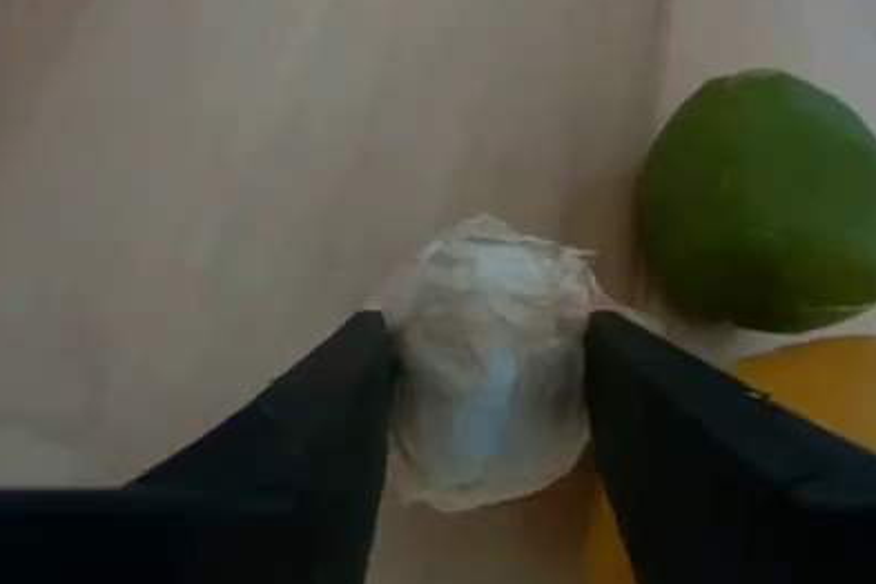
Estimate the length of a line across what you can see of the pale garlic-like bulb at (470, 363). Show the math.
Actual size: about 2.5 cm
Opposite edges: (402, 367), (582, 359)
Size in pixels = sqrt((582 - 402)^2 + (367 - 359)^2) = 180 px
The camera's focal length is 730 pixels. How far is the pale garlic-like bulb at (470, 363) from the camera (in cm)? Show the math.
Depth = focal length * actual size / size in pixels = 730 * 2.5 / 180 = 10.1 cm
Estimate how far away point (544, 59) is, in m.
0.167
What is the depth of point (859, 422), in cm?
10.3
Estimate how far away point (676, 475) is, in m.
0.075
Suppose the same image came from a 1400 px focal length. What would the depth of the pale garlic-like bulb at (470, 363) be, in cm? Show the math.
Depth = focal length * actual size / size in pixels = 1400 * 2.5 / 180 = 19.4 cm
